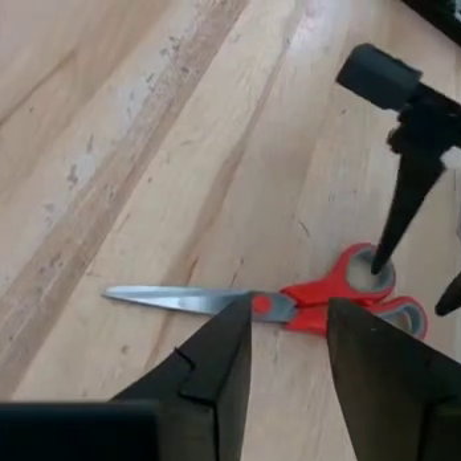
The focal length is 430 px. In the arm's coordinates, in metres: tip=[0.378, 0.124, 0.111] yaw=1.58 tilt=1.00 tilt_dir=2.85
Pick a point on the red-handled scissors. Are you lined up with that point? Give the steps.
Red-handled scissors: at (292, 306)
Spot straight below the gripper: (166, 401)
Gap right in the image ≈ 0.066 m
Gap up in the image ≈ 0.056 m
Image right, in the arm's axes = (cos(yaw), sin(yaw)) = (cos(1.58), sin(1.58)) = (-0.009, 1.000)
Image up, in the arm's axes = (-sin(yaw), cos(yaw)) = (-1.000, -0.009)
Move = gap right · image right + gap up · image up = 0.066 · (-0.009, 1.000) + 0.056 · (-1.000, -0.009) = (-0.057, 0.065) m
Target = tip + move = (0.378, 0.124) + (-0.057, 0.065) = (0.321, 0.189) m
Length of the move = √((-0.057)² + 0.065²) = 0.086 m
Lined up (within 0.02 m)? 0.086 ≥ 0.02, so no
